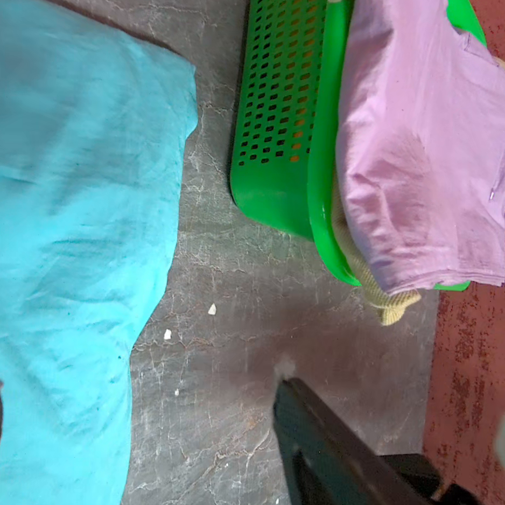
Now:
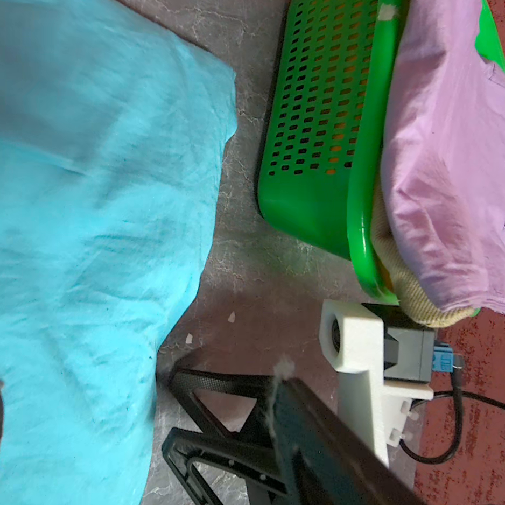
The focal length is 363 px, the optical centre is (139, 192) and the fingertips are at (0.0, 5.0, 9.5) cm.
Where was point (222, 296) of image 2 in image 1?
[200, 289]
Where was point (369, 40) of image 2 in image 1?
[323, 23]
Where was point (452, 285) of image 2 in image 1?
[398, 269]
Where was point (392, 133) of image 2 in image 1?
[345, 116]
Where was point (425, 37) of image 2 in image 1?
[372, 16]
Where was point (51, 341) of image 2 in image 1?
[12, 349]
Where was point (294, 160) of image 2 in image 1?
[261, 149]
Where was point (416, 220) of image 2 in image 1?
[369, 204]
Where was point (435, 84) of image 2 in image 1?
[385, 63]
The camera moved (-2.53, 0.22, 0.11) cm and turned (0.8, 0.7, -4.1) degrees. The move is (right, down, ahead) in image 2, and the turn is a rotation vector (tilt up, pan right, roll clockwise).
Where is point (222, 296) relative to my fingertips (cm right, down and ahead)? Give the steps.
Match in image 1: (200, 289)
Lens distortion: small
Corrected for the turn = (200, 289) rotated by (-0.8, -0.7, 4.1) degrees = (188, 298)
Parallax in x = 188 - 222 = -34 px
Pixels from centre = 188 - 139 = 49 px
Depth = (focal length · move right - pixels from centre · move ahead) / parallax = (363 · (-2.53) - 49 · 0.11) / (-34) = (-918.39 - 5.39) / (-34) = -923.78 / (-34) = 27.2 cm
Right of the camera ≈ 6.2 cm
Down from the camera ≈ 7.3 cm
Offset = (right, down, depth) - fingertips = (6.2, 7.3, 27.2) - (0.0, 5.0, 9.5) = (6.2, 2.3, 17.7) cm
Is that point where the fingertips would close? no
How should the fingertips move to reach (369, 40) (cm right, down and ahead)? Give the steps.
Match in image 1: (323, 23)
Lens distortion: small
Corrected for the turn = (323, 23) rotated by (-0.8, -0.7, 4.1) degrees = (328, 43)
Parallax in x = 328 - 369 = -41 px
Pixels from centre = 328 - 139 = 189 px
Depth = (focal length · move right - pixels from centre · move ahead) / parallax = (363 · (-2.53) - 189 · 0.11) / (-41) = (-918.39 - 20.79) / (-41) = -939.18 / (-41) = 22.9 cm
Right of the camera ≈ 14.5 cm
Down from the camera ≈ -9.0 cm
Offset = (right, down, depth) - fingertips = (14.5, -9.0, 22.9) - (0.0, 5.0, 9.5) = (14.5, -14.0, 13.4) cm
Is that point where the fingertips would close? no
